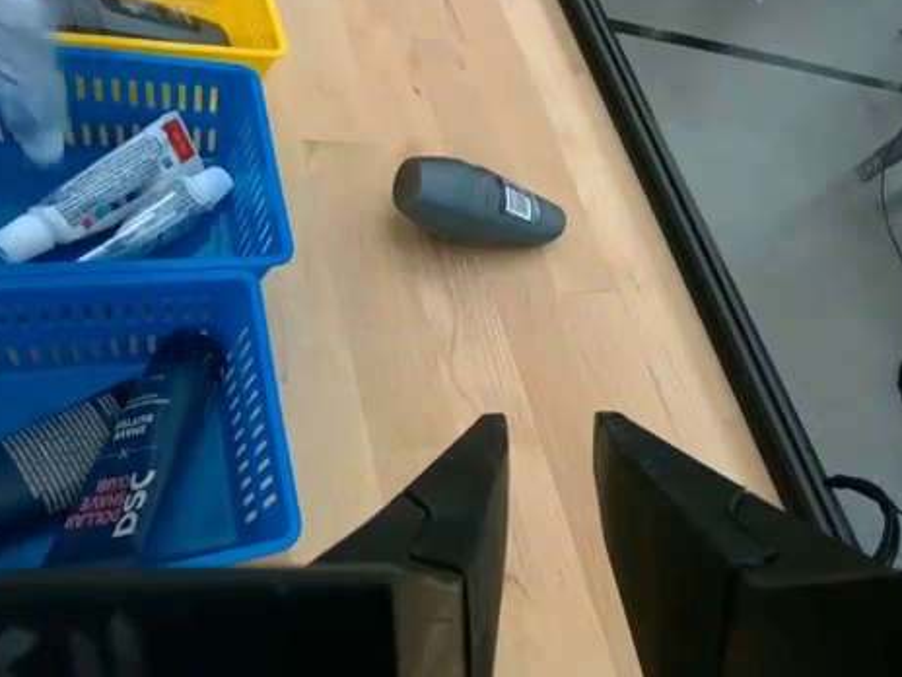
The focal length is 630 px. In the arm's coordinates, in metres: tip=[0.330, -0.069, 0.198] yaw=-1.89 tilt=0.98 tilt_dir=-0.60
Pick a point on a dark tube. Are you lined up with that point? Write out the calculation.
Dark tube: pixel (2, 491)
Spot straight below the gripper: (335, 605)
Gap right in the picture: about -0.125 m
Gap up in the picture: about 0.026 m
Picture right, in the arm's axes = (cos(yaw), sin(yaw)) = (cos(-1.89), sin(-1.89)) = (-0.314, -0.949)
Picture up, in the arm's axes = (-sin(yaw), cos(yaw)) = (0.949, -0.314)
Move = gap right * picture right + gap up * picture up = -0.125 * (-0.314, -0.949) + 0.026 * (0.949, -0.314) = (0.064, 0.110) m
Target = tip + move = (0.330, -0.069) + (0.064, 0.110) = (0.394, 0.041) m
Distance to move = sqrt(0.064^2 + 0.110^2) = 0.127 m
Lined up (within 0.02 m)? 0.127 >= 0.02, so no
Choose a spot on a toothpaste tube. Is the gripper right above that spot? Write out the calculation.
Toothpaste tube: pixel (88, 207)
Spot straight below the gripper: (335, 605)
Gap right in the picture: about -0.135 m
Gap up in the picture: about 0.151 m
Picture right, in the arm's axes = (cos(yaw), sin(yaw)) = (cos(-1.89), sin(-1.89)) = (-0.314, -0.949)
Picture up, in the arm's axes = (-sin(yaw), cos(yaw)) = (0.949, -0.314)
Move = gap right * picture right + gap up * picture up = -0.135 * (-0.314, -0.949) + 0.151 * (0.949, -0.314) = (0.186, 0.081) m
Target = tip + move = (0.330, -0.069) + (0.186, 0.081) = (0.516, 0.012) m
Distance to move = sqrt(0.186^2 + 0.081^2) = 0.203 m
Lined up (within 0.02 m)? 0.203 >= 0.02, so no
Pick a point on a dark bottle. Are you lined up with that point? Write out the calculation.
Dark bottle: pixel (105, 528)
Spot straight below the gripper: (335, 605)
Gap right in the picture: about -0.088 m
Gap up in the picture: about 0.013 m
Picture right, in the arm's axes = (cos(yaw), sin(yaw)) = (cos(-1.89), sin(-1.89)) = (-0.314, -0.949)
Picture up, in the arm's axes = (-sin(yaw), cos(yaw)) = (0.949, -0.314)
Move = gap right * picture right + gap up * picture up = -0.088 * (-0.314, -0.949) + 0.013 * (0.949, -0.314) = (0.040, 0.079) m
Target = tip + move = (0.330, -0.069) + (0.040, 0.079) = (0.370, 0.010) m
Distance to move = sqrt(0.040^2 + 0.079^2) = 0.089 m
Lined up (within 0.02 m)? 0.089 >= 0.02, so no
